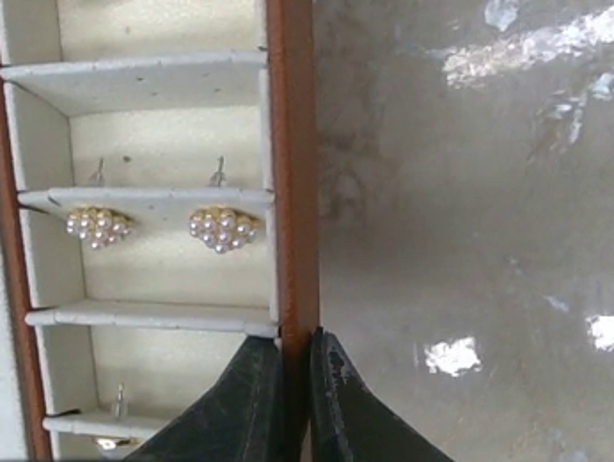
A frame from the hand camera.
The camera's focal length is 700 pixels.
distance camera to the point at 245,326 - 5.5 inches
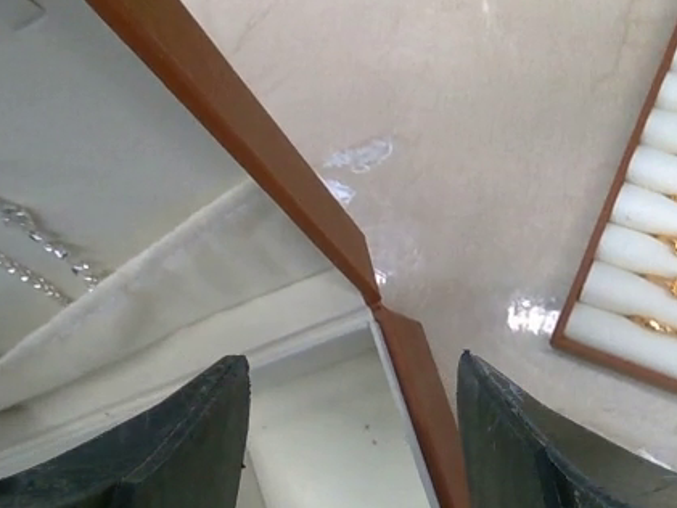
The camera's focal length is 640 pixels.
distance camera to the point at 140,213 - 6.9 inches
